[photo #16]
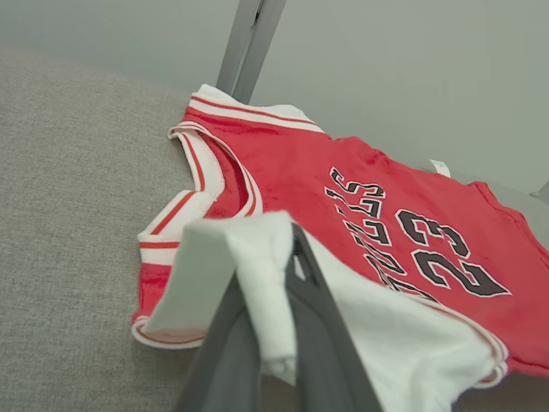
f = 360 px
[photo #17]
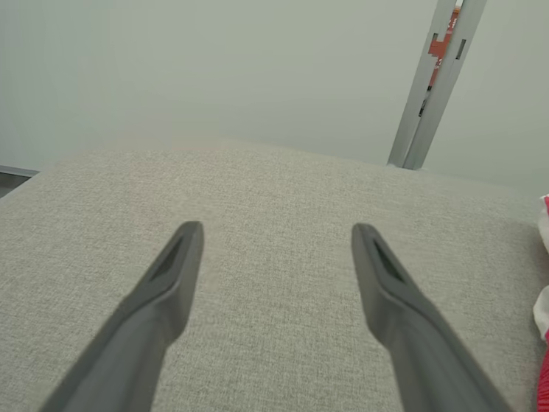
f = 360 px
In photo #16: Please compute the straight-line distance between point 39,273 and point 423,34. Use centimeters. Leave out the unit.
78.9
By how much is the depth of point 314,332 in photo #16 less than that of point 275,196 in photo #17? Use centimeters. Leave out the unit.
27.8
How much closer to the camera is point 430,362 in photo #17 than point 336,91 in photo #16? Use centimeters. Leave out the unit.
70.8
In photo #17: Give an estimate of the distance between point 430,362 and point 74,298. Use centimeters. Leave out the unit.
22.9
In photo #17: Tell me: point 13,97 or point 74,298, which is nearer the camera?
point 74,298
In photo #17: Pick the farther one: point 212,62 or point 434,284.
point 212,62
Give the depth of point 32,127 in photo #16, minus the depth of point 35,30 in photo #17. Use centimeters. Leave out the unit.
-44.9
